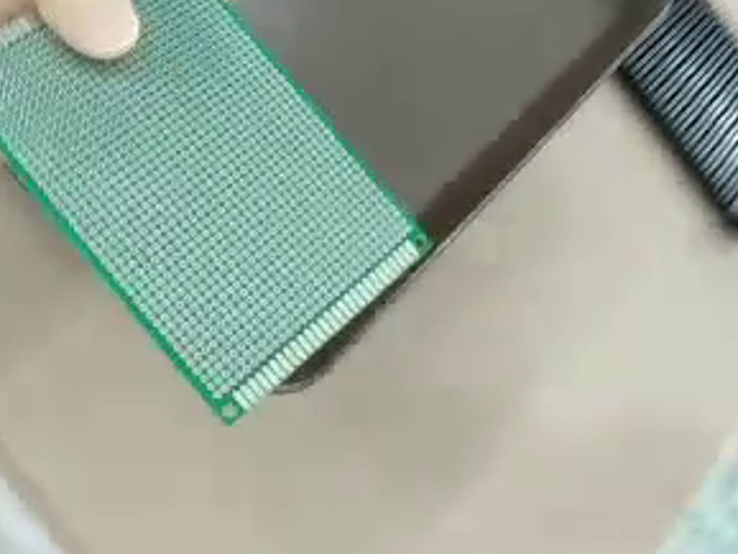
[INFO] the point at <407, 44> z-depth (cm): 48.9
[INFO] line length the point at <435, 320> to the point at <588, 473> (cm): 17.3
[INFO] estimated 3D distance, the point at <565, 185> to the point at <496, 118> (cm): 26.7
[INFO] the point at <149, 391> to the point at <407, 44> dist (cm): 25.6
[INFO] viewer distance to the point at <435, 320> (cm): 65.4
